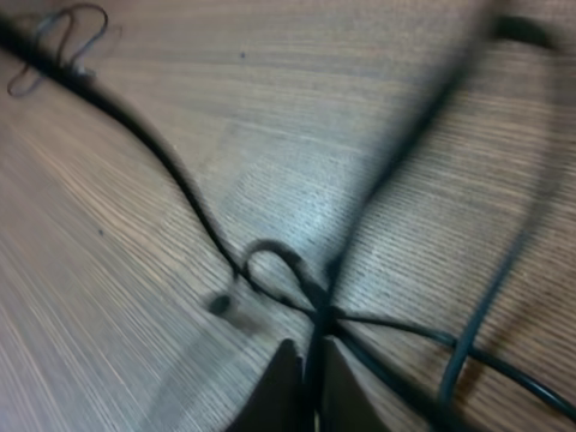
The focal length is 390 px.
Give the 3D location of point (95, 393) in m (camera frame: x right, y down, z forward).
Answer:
(-0.095, 0.088, 0.198)

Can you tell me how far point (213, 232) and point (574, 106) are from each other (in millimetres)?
171

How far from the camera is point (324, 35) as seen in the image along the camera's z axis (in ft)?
0.795

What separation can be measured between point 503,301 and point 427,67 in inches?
4.71

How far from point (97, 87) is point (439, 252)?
1.226 feet

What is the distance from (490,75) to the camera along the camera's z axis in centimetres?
16.7

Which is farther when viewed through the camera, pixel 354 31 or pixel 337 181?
pixel 354 31

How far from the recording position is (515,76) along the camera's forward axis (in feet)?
0.525

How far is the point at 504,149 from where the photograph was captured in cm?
14.7

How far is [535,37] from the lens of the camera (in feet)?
0.536

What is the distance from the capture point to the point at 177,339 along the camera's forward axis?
188 mm

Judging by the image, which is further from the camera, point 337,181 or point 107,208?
point 107,208

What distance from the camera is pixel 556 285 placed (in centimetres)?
11.8

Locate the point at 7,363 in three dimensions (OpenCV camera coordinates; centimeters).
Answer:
(-17.2, 9.0, 24.8)

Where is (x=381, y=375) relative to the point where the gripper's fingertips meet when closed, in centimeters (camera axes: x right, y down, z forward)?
(2.7, 2.0, 3.7)

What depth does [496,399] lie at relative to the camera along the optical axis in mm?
113

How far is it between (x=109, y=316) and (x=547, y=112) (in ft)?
0.768

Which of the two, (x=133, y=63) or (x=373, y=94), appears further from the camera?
(x=133, y=63)

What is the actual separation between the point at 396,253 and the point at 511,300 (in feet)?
0.143

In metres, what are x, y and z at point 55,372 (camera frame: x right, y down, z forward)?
(-0.128, 0.086, 0.221)

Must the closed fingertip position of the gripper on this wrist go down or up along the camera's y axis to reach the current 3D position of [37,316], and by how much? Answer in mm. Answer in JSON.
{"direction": "down", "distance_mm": 29}

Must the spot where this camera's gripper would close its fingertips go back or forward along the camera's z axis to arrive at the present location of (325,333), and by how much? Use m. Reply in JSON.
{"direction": "forward", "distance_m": 0.055}

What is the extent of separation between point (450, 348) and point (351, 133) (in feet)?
0.363

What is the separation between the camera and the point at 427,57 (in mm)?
191

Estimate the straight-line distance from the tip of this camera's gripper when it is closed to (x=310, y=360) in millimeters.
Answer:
55

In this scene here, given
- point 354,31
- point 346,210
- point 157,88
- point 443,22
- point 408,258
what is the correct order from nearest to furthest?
point 408,258 → point 346,210 → point 443,22 → point 354,31 → point 157,88

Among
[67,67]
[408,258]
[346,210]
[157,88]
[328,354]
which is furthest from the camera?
[67,67]
